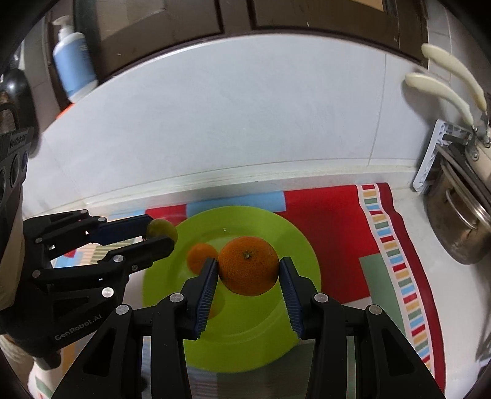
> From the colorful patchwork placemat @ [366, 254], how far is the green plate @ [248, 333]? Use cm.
Estimated: 18.1 centimetres.
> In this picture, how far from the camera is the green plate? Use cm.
Somewhere near 17.0 centimetres.
